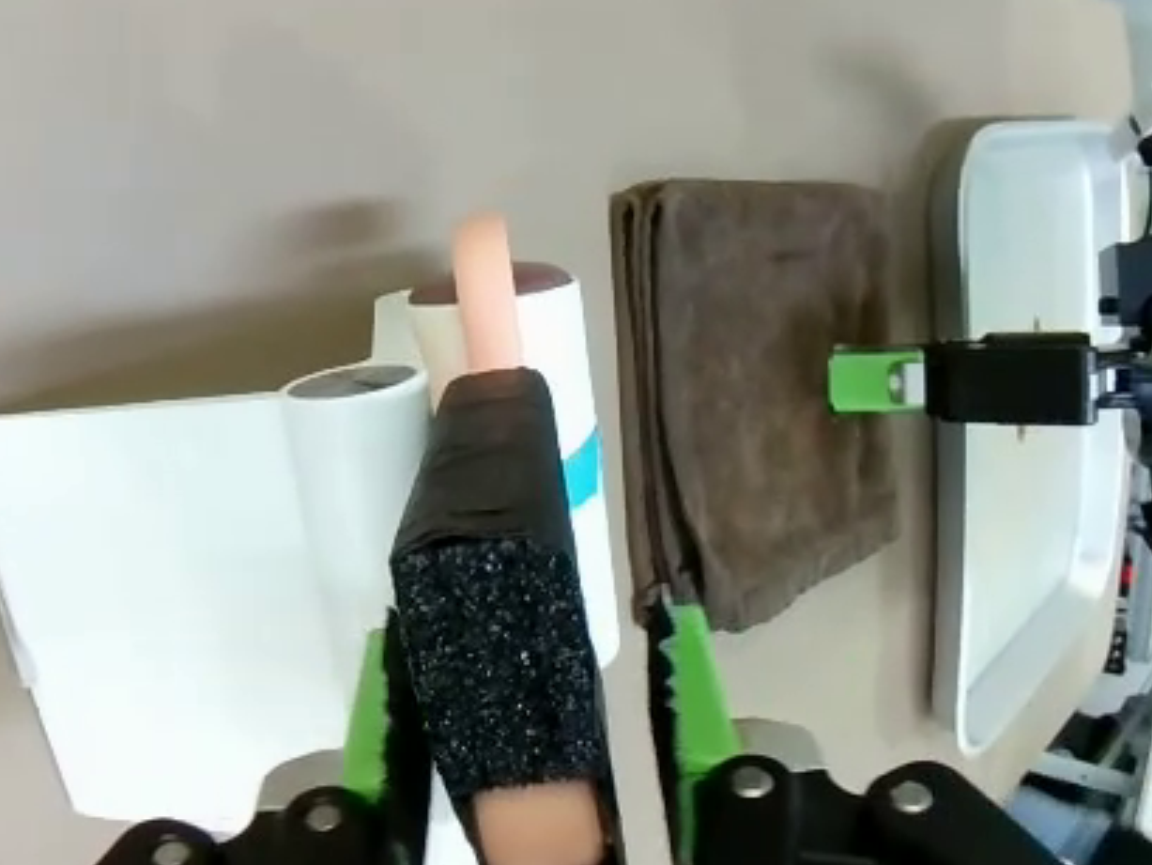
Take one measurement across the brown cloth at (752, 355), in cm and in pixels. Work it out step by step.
Real size ≈ 16.4 cm
Endpoints: (749, 185), (759, 622)
Apparent size = √((759 - 749)² + (622 - 185)²) = 437 px
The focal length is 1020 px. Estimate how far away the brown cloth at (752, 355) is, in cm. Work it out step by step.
Depth = focal length × real size / apparent size = 1020 × 16.4 / 437 = 38.3 cm
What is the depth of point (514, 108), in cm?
29.2
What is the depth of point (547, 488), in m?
0.12
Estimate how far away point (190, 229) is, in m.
0.23
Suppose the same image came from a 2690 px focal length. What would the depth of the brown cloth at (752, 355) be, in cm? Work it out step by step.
Depth = focal length × real size / apparent size = 2690 × 16.4 / 437 = 101.0 cm
